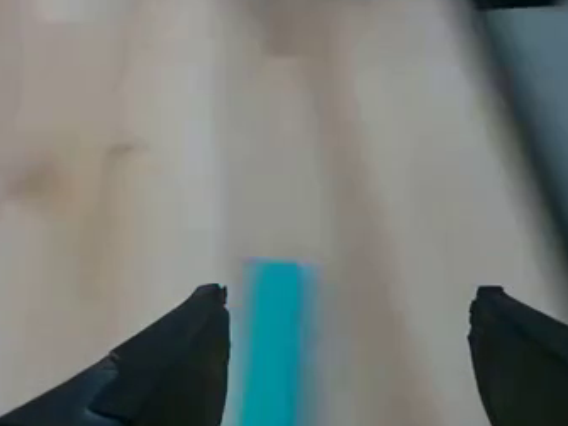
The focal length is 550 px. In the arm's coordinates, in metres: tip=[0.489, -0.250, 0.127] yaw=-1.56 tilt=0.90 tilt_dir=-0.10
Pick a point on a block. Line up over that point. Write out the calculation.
Block: pixel (270, 362)
Where the gripper would land: (291, 415)
Error right in the image ≈ -0.008 m
Error up in the image ≈ 0.018 m
Image right, in the arm's axes = (cos(yaw), sin(yaw)) = (cos(-1.56), sin(-1.56)) = (0.011, -1.000)
Image up, in the arm's axes = (-sin(yaw), cos(yaw)) = (1.000, 0.011)
Move = error right × image right + error up × image up = -0.008 × (0.011, -1.000) + 0.018 × (1.000, 0.011) = (0.018, 0.008) m
Target = tip + move = (0.489, -0.250) + (0.018, 0.008) = (0.507, -0.242) m
Length of the move = √(0.018² + 0.008²) = 0.01970 m
Lined up to begin with (within 0.02 m)? 0.01970 < 0.02, so yes
